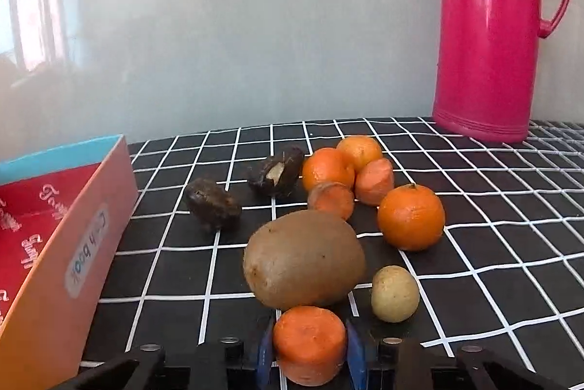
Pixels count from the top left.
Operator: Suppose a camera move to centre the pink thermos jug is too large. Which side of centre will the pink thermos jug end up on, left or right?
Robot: left
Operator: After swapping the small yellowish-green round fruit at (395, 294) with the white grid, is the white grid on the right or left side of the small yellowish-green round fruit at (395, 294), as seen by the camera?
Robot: left
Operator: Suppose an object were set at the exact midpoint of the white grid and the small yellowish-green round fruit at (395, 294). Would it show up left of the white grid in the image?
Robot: yes
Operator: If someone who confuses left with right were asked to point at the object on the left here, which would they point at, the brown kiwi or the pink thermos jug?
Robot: the pink thermos jug
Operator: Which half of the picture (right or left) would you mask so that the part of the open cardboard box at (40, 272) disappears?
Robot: left
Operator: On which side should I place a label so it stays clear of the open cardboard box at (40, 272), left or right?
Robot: right
